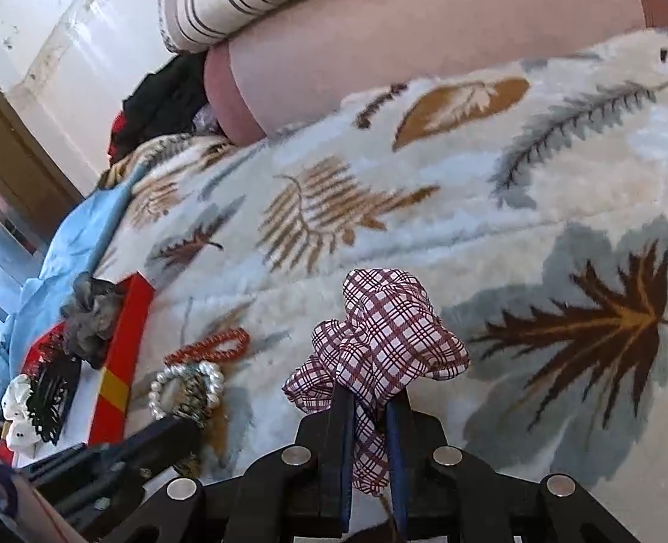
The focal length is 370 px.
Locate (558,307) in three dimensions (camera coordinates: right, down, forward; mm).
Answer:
(111, 17, 159)

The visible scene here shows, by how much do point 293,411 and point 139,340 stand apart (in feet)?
0.65

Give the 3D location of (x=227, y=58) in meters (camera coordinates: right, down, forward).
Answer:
(-0.183, -0.355, 0.526)

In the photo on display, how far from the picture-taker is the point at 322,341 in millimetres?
142

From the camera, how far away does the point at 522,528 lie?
58 millimetres

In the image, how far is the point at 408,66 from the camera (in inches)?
17.53

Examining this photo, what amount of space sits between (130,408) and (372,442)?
24.2cm

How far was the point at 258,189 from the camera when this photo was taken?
39.8 centimetres

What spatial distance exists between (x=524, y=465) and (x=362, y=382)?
0.08m

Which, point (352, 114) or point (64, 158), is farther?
point (64, 158)

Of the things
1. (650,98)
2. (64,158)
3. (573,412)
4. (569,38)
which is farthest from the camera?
(64,158)

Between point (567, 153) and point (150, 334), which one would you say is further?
point (150, 334)

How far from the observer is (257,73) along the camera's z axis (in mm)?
516

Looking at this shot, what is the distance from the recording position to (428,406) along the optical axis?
0.521ft

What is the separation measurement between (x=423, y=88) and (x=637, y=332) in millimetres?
369

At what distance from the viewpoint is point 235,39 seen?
1.646 feet

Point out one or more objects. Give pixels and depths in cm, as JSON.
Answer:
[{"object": "purple plaid scrunchie", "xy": [382, 335], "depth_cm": 12.1}]

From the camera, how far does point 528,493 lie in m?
0.06
